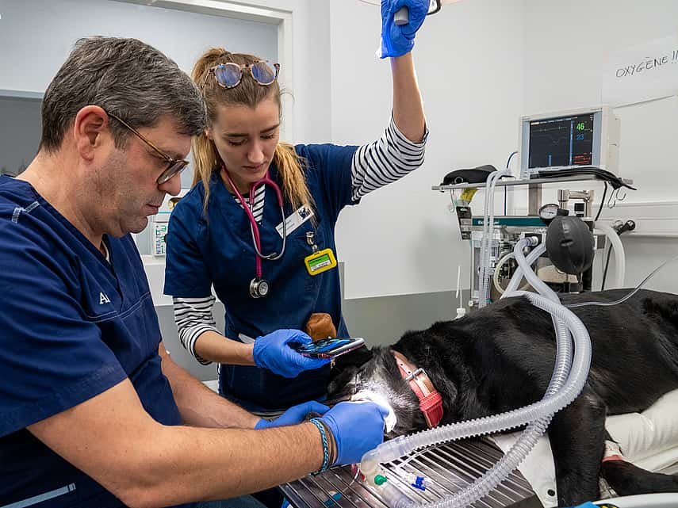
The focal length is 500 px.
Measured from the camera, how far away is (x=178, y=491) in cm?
72

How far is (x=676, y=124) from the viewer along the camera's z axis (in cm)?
228

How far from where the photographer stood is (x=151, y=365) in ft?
3.35

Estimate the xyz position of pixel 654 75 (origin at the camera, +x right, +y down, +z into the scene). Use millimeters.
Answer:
(1494, -845, 2344)

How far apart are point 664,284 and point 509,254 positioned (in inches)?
36.6

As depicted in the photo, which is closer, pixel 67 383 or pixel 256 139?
pixel 67 383

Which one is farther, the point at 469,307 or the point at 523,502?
the point at 469,307

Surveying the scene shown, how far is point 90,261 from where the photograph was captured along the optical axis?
0.88 meters

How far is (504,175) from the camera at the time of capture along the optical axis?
2266 millimetres

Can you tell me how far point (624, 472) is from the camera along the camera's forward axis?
104 centimetres

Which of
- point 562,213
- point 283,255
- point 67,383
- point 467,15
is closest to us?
point 67,383

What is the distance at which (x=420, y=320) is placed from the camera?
2.86 meters

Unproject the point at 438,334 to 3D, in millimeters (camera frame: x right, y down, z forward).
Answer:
(287, 232, 1432)

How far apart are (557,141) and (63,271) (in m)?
2.04

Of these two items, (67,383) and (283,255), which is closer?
(67,383)

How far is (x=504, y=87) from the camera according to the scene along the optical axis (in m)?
3.04

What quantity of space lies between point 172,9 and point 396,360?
2116mm

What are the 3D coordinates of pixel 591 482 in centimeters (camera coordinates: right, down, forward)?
(51, 46, 101)

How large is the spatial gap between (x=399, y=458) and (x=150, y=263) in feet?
5.34

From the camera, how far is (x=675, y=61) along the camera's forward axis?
226cm

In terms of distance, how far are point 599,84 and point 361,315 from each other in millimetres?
1757

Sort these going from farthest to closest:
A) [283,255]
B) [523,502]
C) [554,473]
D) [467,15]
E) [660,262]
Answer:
1. [467,15]
2. [660,262]
3. [283,255]
4. [554,473]
5. [523,502]

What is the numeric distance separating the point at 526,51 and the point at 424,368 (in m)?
2.52
